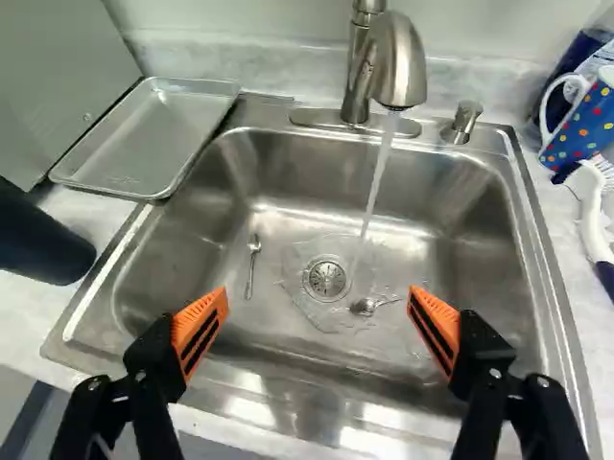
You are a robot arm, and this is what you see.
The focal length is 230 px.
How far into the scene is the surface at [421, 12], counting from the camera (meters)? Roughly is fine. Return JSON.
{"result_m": 0.37}

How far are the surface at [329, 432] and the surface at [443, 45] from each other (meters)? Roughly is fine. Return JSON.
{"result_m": 0.62}

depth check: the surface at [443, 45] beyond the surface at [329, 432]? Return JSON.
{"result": true}

